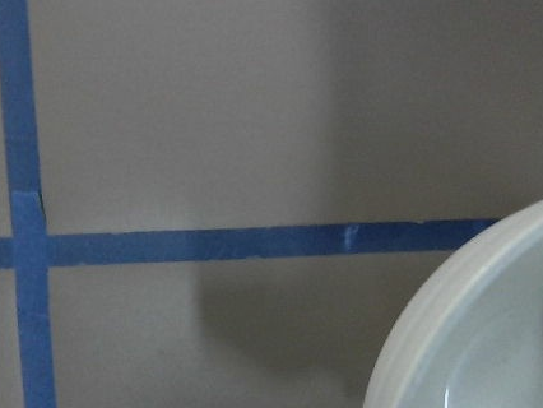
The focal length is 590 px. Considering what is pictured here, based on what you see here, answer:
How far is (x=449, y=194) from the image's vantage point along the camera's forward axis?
194mm

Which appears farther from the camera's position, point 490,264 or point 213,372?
point 213,372

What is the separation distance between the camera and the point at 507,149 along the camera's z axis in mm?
193

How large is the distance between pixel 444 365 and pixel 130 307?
0.104 meters

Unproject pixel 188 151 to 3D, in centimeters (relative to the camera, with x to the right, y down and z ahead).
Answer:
(-2.7, -1.7, 19.5)

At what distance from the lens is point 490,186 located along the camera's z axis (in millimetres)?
194

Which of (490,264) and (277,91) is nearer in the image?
(490,264)

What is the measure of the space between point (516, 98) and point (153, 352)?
147 millimetres

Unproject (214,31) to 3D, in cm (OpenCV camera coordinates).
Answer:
(-1.8, -5.5, 19.3)

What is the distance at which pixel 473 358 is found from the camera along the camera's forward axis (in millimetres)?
183

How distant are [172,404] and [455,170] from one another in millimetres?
124

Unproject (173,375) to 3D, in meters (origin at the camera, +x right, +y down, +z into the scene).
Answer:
(-0.033, 0.058, 0.198)

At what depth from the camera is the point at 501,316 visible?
181mm

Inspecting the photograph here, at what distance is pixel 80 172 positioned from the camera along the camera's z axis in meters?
0.196

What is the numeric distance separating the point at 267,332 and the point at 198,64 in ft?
0.296

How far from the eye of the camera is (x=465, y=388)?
0.183 m

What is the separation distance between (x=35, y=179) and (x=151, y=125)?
41 millimetres

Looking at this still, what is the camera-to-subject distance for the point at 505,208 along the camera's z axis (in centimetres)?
19.5

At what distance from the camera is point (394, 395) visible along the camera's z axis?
0.135 metres

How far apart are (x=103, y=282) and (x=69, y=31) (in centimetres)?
8.1

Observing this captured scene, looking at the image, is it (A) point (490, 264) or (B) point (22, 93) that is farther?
(B) point (22, 93)
